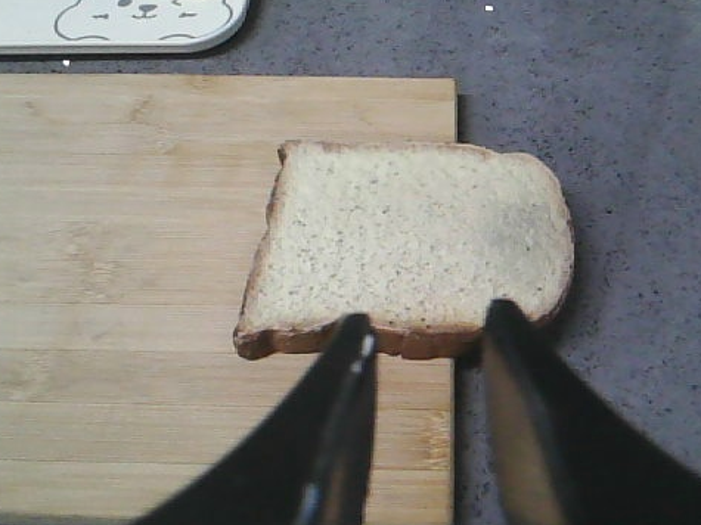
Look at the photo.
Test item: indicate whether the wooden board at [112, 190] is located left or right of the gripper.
left
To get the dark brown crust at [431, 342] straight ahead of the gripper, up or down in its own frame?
down
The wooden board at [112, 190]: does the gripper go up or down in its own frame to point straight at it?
down
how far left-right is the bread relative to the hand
left 1.0 centimetres
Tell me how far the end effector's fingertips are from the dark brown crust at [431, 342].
about 17.8 centimetres
